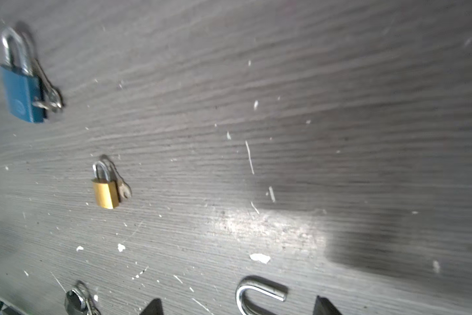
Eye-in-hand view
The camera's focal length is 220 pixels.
Which direction, right or left, in the camera's frame, would you tell someone to slide the gripper so it sits level with the shackle at (10, 34) side to side?
Options: left | right

left

For someone being photographed and looking back at this camera, is the shackle at (10, 34) on their left or right?
Options: left | right

right

Counting everything to the gripper's left as seen by the camera, is the blue padlock at (23, 90) one of the things counted?
Options: yes | no

yes

